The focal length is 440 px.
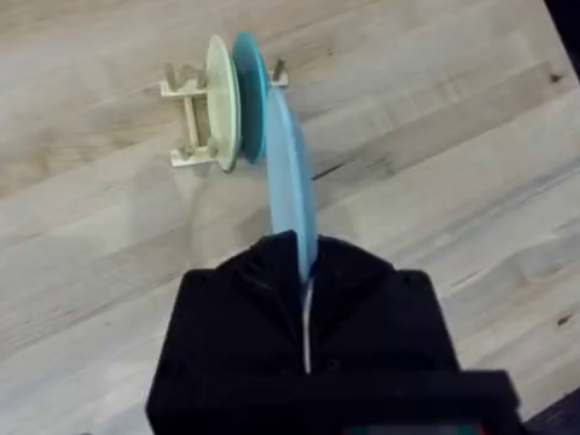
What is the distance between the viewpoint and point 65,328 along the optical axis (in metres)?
0.422

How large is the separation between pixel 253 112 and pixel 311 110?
0.121 meters

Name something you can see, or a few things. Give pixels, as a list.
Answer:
- pale sky-blue plate (290,192)

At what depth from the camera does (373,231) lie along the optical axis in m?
0.474

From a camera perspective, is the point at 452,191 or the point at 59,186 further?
the point at 452,191

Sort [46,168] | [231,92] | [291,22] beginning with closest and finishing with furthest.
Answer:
[231,92] < [46,168] < [291,22]

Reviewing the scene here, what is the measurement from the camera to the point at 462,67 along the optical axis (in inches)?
19.66

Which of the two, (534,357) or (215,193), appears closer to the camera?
(215,193)

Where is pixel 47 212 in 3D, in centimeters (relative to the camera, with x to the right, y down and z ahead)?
(-22.9, -0.5, 42.4)

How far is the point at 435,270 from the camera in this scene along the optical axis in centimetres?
48.3

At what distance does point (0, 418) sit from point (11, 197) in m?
0.202

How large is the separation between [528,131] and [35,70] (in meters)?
0.531

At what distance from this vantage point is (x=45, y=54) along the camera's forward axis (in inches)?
16.88

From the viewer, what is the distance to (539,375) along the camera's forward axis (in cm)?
49.7

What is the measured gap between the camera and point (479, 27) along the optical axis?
505mm

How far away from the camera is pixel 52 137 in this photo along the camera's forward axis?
427 millimetres

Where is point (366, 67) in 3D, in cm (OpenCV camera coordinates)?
(8.4, -16.5, 48.1)

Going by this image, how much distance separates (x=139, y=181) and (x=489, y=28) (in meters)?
0.430
